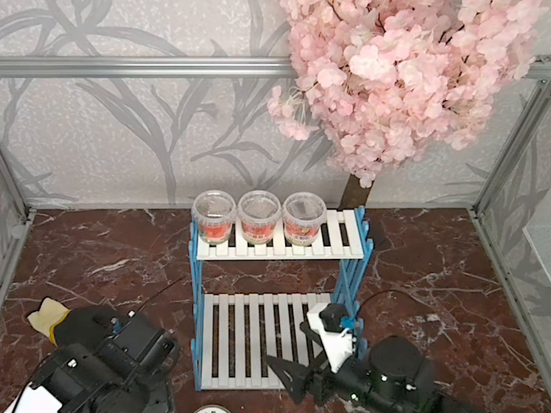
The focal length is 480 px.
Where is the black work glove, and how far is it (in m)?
(50, 314), 1.020 m
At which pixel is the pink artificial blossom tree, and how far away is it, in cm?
(390, 53), 65.0 cm
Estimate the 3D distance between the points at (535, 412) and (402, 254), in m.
0.417
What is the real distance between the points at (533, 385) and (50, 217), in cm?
113.1
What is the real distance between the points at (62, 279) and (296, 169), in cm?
61.4
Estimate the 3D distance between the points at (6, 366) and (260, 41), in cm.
81.8
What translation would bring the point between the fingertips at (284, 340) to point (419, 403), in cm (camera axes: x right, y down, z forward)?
14.1, 4.2, -17.5
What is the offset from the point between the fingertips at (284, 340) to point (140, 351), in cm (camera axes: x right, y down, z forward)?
-18.9, -2.1, -18.2
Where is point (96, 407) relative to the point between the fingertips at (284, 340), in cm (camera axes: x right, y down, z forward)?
-22.1, 2.1, -25.3
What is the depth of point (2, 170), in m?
1.136
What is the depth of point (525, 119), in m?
1.051
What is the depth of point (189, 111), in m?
1.065
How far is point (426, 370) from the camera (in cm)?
56.3
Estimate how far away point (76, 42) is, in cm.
94.6
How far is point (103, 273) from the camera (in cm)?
110.4
